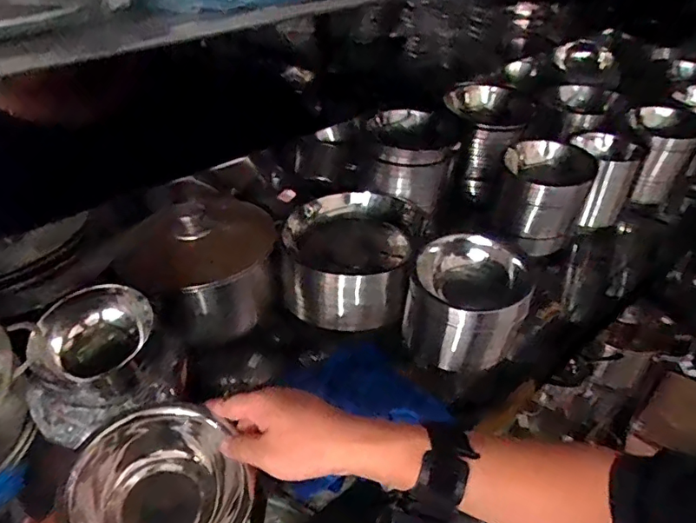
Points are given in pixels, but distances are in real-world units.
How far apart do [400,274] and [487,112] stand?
0.435 meters

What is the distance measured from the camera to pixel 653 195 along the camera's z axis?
0.851 m

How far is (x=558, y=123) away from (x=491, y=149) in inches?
6.78

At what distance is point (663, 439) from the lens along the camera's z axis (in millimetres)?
1344

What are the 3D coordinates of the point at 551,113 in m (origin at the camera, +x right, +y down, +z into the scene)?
(0.365, -0.265, 0.893)

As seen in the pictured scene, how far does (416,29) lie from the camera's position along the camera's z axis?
1211 millimetres

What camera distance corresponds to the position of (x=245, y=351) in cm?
107.6

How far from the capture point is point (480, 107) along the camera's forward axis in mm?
895

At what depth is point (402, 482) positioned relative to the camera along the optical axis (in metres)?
0.378

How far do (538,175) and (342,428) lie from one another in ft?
1.744

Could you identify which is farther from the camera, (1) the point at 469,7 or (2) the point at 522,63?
(2) the point at 522,63

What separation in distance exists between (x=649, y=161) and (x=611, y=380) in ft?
1.734

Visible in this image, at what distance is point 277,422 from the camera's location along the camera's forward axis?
38.3 centimetres

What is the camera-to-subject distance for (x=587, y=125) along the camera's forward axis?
904mm

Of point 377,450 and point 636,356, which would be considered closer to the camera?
point 377,450

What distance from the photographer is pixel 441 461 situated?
373 millimetres

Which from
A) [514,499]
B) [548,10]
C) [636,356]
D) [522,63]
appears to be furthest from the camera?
[522,63]

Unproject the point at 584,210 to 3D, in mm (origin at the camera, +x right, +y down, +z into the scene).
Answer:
(375, -80, 789)

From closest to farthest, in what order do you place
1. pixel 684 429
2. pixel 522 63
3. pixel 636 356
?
pixel 636 356 → pixel 522 63 → pixel 684 429

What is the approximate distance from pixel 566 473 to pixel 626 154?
57.0 cm

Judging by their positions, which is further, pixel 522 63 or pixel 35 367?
pixel 522 63

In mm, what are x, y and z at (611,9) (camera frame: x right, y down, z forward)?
(486, -464, 919)
